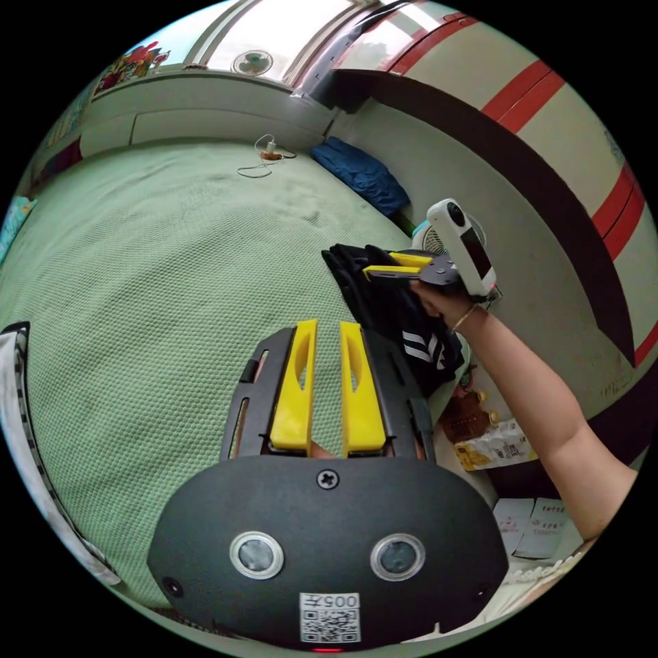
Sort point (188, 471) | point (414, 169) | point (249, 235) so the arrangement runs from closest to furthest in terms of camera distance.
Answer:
1. point (188, 471)
2. point (249, 235)
3. point (414, 169)

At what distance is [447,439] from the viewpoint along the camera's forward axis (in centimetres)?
112.0

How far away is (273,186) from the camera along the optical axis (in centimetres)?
54.4

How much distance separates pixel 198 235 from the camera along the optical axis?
30.2 centimetres

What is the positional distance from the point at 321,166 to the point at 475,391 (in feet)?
5.529

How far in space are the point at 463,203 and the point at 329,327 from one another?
0.962 metres

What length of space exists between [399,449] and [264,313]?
0.938ft

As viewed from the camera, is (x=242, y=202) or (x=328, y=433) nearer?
(x=328, y=433)

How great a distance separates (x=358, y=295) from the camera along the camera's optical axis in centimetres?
37.6

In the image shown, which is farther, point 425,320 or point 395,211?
point 395,211

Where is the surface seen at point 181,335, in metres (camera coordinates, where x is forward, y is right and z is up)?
(0.221, -0.212, -0.002)

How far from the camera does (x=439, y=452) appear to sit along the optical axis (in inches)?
41.05

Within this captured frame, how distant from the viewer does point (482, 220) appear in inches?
26.13

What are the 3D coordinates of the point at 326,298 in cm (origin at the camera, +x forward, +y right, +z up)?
(37.3, -1.3, 6.9)

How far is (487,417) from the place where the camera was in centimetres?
91.3

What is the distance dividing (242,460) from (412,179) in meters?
1.229

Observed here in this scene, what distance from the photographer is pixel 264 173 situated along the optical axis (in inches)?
22.83

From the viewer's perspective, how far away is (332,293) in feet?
1.273

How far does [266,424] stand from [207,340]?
0.229 m

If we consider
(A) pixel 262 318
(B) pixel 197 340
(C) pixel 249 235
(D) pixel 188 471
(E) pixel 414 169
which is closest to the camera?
(D) pixel 188 471

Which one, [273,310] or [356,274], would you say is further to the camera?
[356,274]

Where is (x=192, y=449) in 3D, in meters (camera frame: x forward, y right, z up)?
(0.169, -0.170, -0.140)

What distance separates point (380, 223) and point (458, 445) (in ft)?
4.819
